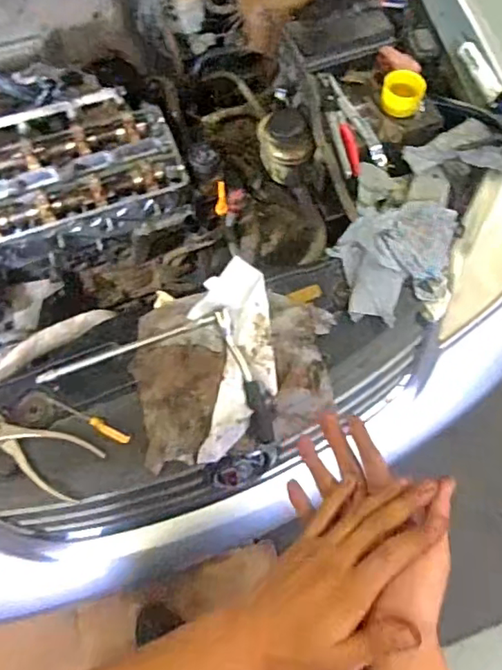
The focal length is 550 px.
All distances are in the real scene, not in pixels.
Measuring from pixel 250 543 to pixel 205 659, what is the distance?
2.137ft

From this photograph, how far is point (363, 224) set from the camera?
34.67 inches

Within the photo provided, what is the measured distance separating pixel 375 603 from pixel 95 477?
493mm

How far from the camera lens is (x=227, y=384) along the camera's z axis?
0.796 m

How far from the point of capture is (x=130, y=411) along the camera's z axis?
82.9 cm

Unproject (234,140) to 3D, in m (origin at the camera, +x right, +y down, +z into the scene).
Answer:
(-0.035, -0.423, 1.151)

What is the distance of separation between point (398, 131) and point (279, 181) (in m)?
0.236

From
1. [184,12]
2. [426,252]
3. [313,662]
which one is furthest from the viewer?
[184,12]

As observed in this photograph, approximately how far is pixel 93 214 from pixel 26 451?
16.32 inches

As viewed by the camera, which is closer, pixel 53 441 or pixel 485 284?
pixel 53 441

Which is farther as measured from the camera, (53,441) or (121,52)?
(121,52)

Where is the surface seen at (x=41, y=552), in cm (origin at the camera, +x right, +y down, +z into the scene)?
(-31.2, 31.7, 88.7)

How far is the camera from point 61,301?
114.7 centimetres

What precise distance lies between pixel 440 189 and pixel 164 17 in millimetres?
725

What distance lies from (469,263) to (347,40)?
1.714 ft

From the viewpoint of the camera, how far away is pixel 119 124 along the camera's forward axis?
99.8 cm

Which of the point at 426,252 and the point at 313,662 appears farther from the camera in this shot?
the point at 426,252

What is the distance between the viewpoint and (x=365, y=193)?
3.109 feet

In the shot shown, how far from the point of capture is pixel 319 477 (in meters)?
0.536

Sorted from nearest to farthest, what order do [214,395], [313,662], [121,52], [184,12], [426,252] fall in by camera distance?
1. [313,662]
2. [214,395]
3. [426,252]
4. [184,12]
5. [121,52]

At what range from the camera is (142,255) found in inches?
46.38

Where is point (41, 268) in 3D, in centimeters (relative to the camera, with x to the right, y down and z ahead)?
(-41.0, -13.3, 108.5)

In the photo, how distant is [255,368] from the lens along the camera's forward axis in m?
0.818
